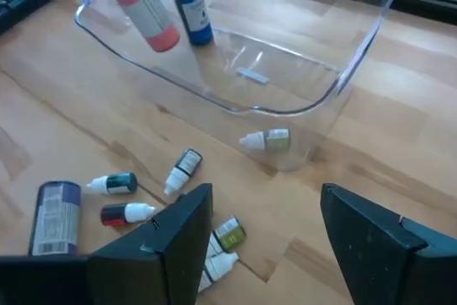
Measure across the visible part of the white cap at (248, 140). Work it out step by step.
Actual size: about 2.5 cm
Endpoints: (239, 140), (264, 140)
Apparent size = 264 - 239 = 25 px
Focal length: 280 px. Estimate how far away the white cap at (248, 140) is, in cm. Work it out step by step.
Depth = focal length * actual size / apparent size = 280 * 2.5 / 25 = 28.0 cm
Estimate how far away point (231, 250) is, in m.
0.233
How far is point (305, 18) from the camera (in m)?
0.370
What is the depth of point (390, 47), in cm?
32.3
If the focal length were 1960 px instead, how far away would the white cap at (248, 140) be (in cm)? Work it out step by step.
Depth = focal length * actual size / apparent size = 1960 * 2.5 / 25 = 196.0 cm
